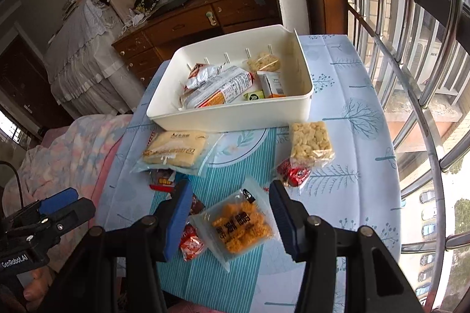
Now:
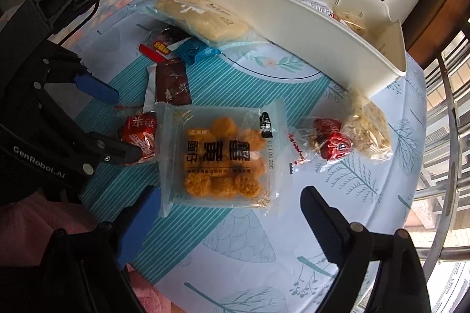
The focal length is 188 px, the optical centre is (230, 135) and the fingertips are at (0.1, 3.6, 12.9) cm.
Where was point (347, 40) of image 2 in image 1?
[263, 106]
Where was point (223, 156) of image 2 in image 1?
[236, 225]
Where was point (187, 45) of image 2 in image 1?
[179, 174]
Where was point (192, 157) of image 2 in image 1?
[223, 235]
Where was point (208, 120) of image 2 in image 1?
[219, 212]
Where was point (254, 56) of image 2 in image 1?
[221, 151]
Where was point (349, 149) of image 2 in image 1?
[306, 170]
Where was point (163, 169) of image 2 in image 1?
[213, 249]
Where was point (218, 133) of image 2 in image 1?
[228, 216]
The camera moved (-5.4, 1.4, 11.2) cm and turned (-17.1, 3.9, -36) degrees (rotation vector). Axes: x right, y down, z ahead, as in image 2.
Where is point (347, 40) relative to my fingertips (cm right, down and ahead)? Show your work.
Same point in image 1: (263, 106)
Lens distortion: too large to triangulate
Estimated depth: about 15.9 cm
Right of the camera: about 13.0 cm
Down from the camera: about -10.5 cm
From the fingertips = (right, down, depth) - fingertips = (13.0, -10.5, 15.9) - (0.1, 3.6, 12.9) = (12.9, -14.1, 3.0) cm
Between the fingers? no
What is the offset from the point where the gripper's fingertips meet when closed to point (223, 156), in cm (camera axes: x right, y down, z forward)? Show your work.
Same point in image 1: (236, 225)
Lens distortion: too large to triangulate
Estimated depth: about 15.4 cm
Right of the camera = (x - centre x) * depth / focal length = (223 - 230) * 15.4 / 188 = -0.6 cm
Down from the camera = (y - centre y) * depth / focal length = (156 - 135) * 15.4 / 188 = 1.7 cm
From the fingertips = (right, down, depth) - fingertips = (-0.6, 1.7, 15.4) - (0.1, 3.6, 12.9) = (-0.7, -1.9, 2.5) cm
Between the fingers? no
